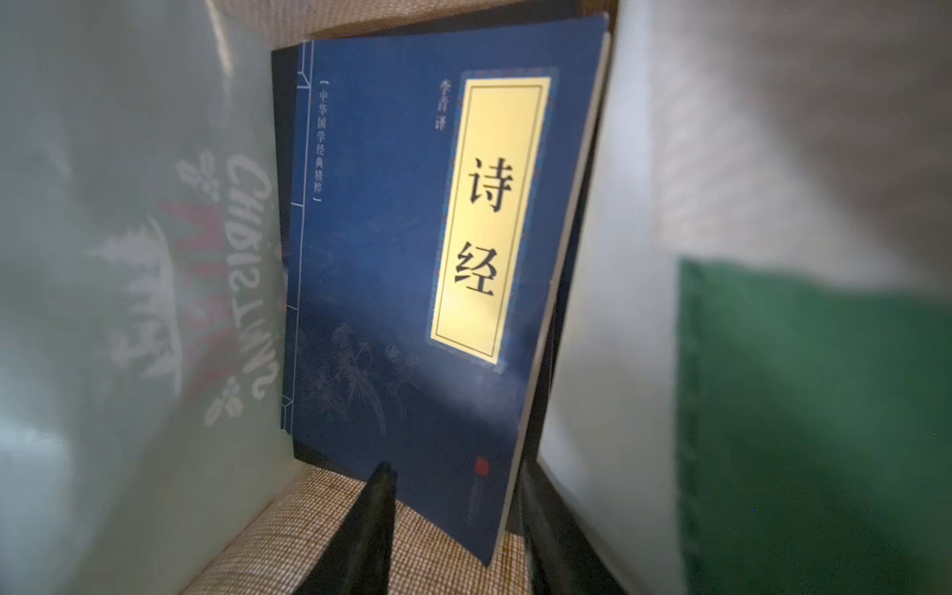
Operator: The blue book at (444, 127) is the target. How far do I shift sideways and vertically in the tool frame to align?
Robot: 0.3 in to the left and 3.3 in up
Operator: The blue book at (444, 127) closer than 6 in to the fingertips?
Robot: yep
